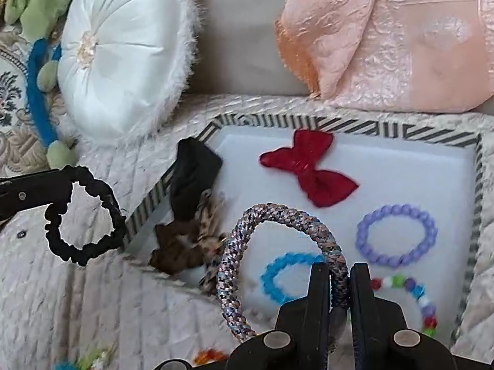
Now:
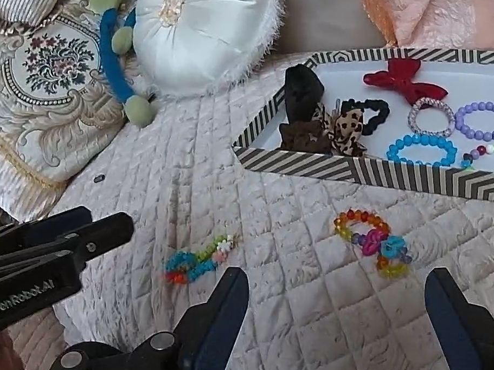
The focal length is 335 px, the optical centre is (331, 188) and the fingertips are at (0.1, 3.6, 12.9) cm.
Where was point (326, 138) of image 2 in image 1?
[198, 250]
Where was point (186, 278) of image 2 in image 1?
out of view
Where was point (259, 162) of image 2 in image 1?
[136, 266]
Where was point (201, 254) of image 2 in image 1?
[83, 366]
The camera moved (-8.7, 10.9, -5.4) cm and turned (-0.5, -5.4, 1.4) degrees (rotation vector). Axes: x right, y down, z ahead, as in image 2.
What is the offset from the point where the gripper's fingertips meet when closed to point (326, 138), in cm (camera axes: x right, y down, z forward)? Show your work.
Same point in image 1: (198, 250)
Lens distortion: noticeable, but triangulation still works here
With the camera's turn undone = (198, 250) rotated by (0.5, 5.4, -1.4) degrees = (235, 248)
Disparity in y = 248 - 138 = 110 px
Pixels from centre = 248 - 188 = 60 px
Depth = (focal length * move down - pixels from centre * move ahead) / disparity = (335 * 10.9 - 60 * (-5.4)) / 110 = (3651.5 - (-324)) / 110 = 3975.5 / 110 = 36.1 cm
Right of the camera = (x - centre x) * depth / focal length = (326 - 331) * 36.1 / 335 = -0.5 cm
Down from the camera = (y - centre y) * depth / focal length = (138 - 188) * 36.1 / 335 = -5.4 cm
From the fingertips = (right, down, depth) - fingertips = (-0.5, -5.4, 36.1) - (0.1, 3.6, 12.9) = (-0.6, -9.0, 23.2) cm
Between the fingers? no
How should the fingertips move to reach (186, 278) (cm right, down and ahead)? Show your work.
Same point in image 1: out of view, so can't triangulate
Depth by eye: about 28.9 cm
Right of the camera: about -13.8 cm
Down from the camera: about 8.5 cm
From the fingertips = (right, down, depth) - fingertips = (-13.8, 8.5, 28.9) - (0.1, 3.6, 12.9) = (-13.9, 4.9, 16.0) cm
Between the fingers? no
